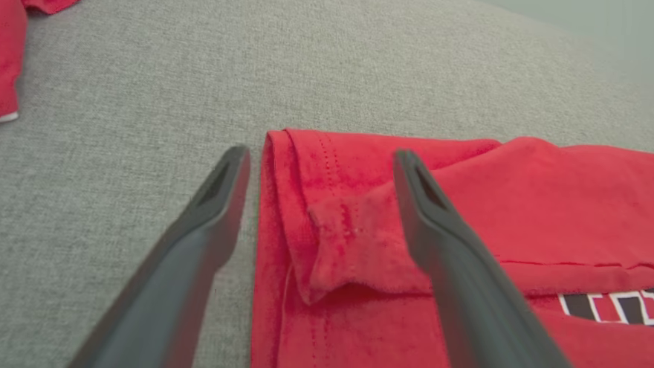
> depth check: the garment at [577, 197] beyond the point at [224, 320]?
yes
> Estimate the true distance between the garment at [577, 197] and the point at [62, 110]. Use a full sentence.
The segment joining the garment at [577, 197] and the point at [62, 110] has a length of 25.9 centimeters.
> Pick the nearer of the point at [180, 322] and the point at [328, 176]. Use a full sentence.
The nearer to the camera, of the point at [180, 322] and the point at [328, 176], is the point at [180, 322].
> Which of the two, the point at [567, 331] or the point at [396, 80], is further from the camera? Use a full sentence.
Between the point at [567, 331] and the point at [396, 80], the object deeper in the scene is the point at [396, 80].
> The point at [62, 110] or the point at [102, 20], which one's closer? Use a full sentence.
In this photo, of the point at [102, 20] and the point at [62, 110], the one closer to the camera is the point at [62, 110].
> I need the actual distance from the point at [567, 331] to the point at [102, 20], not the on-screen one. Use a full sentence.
The segment joining the point at [567, 331] and the point at [102, 20] has a length of 27.2 centimeters.
